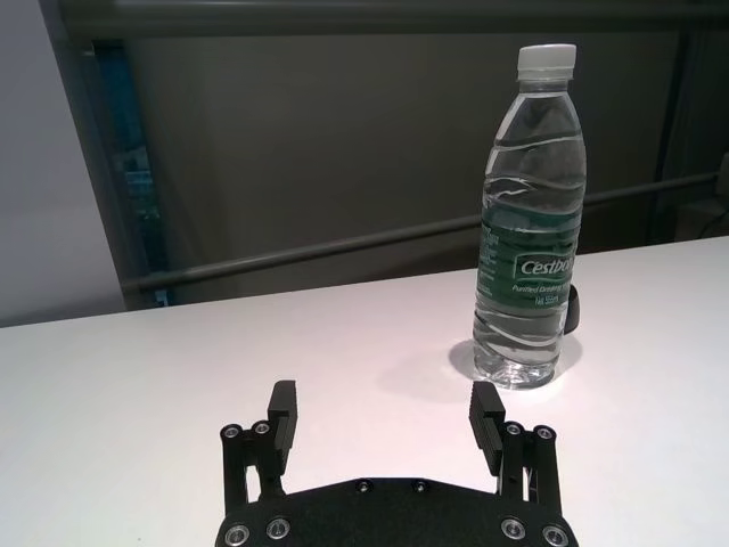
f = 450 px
### Which is the closer of the two, point (488, 133) or point (631, 514)?
Point (631, 514)

### Which is the closer of the two, point (182, 446) or point (687, 171)?
Point (182, 446)

### Which is the closer of the two, point (238, 57) or point (518, 288)?
Point (518, 288)

### For this image, determine the depth of point (488, 233). [inches] A rough figure will do.
12 inches

### Give me the direct distance from point (687, 171) to point (488, 133). [inches] A rough figure will do.
30 inches

